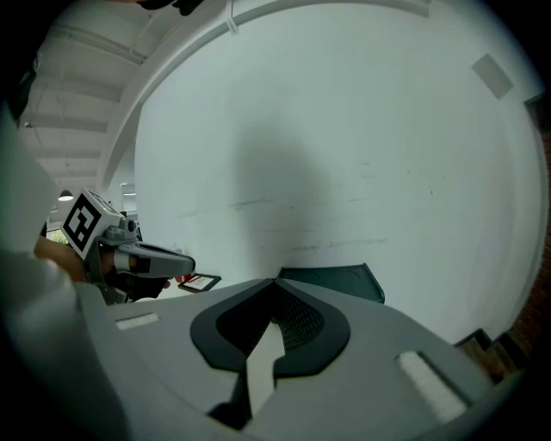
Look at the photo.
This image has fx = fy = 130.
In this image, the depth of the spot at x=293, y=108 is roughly 310 millimetres.
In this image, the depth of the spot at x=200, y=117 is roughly 411 millimetres.
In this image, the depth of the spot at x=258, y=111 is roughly 340 millimetres.
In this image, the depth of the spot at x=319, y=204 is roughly 330 millimetres.
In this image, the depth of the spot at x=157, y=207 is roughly 586 millimetres.
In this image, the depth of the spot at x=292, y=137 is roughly 326 millimetres.
